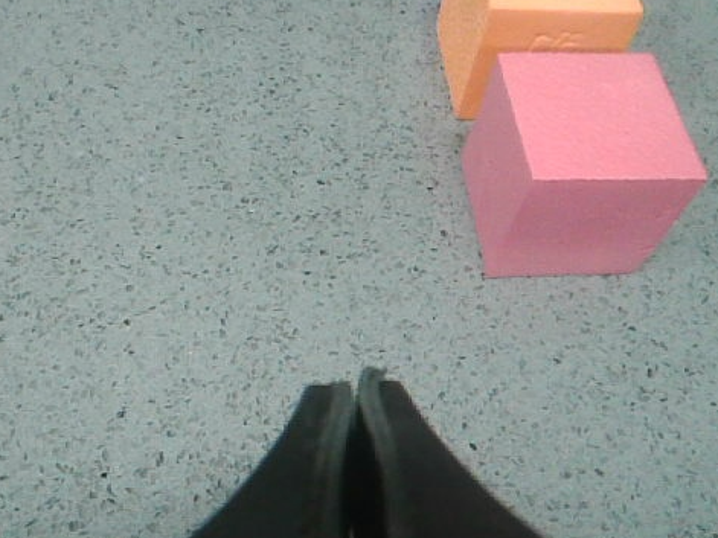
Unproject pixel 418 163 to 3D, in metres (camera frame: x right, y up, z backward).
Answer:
(0.025, 0.044, -0.311)

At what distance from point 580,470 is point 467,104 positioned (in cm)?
15.6

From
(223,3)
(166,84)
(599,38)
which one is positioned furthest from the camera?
(223,3)

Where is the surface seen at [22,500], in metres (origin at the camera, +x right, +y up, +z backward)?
(-0.100, -0.069, -0.224)

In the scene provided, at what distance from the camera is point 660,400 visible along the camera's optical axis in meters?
0.264

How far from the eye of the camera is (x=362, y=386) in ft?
0.384

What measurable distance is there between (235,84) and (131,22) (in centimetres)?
6.1

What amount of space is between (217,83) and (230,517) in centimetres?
27.2

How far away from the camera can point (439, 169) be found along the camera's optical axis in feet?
1.019

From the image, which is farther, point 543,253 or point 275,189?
point 275,189

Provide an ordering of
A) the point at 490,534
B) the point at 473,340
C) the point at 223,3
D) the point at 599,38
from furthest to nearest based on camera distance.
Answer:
the point at 223,3, the point at 599,38, the point at 473,340, the point at 490,534

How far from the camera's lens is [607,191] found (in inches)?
9.64

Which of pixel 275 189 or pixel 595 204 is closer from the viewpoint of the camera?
pixel 595 204

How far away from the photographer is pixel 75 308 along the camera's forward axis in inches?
10.20

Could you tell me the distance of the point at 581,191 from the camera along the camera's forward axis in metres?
0.244

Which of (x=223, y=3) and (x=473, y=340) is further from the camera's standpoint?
(x=223, y=3)

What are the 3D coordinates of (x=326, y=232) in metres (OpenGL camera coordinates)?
(-0.012, 0.014, -0.287)

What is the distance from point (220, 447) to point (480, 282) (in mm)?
113

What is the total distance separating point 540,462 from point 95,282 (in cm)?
16.5

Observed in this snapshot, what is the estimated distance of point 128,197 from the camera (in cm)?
28.7

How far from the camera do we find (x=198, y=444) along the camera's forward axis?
0.238 meters

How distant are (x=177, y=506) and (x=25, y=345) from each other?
7.7cm

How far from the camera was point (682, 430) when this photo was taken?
0.848 feet
